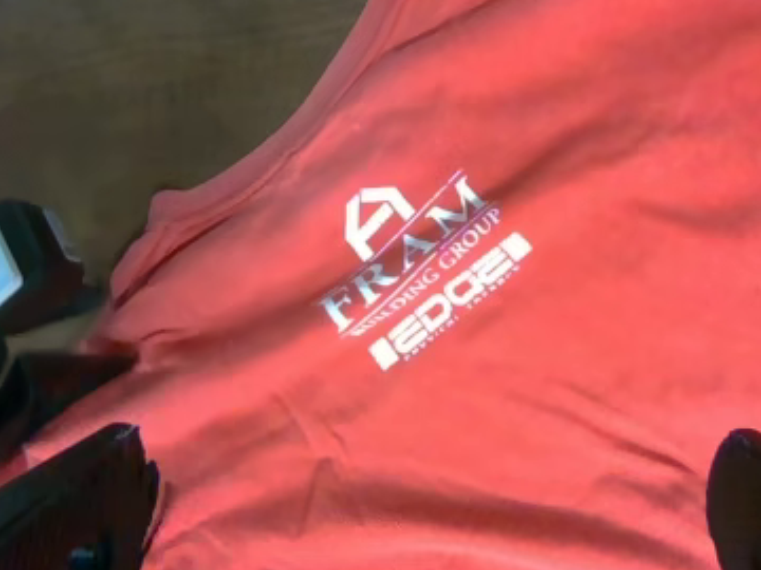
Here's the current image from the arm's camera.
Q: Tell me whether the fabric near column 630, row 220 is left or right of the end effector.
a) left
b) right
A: b)
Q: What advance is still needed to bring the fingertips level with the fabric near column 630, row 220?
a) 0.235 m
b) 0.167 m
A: a)
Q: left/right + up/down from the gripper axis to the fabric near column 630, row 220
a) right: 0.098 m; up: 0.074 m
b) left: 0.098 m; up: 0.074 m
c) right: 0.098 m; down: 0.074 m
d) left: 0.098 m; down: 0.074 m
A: c)
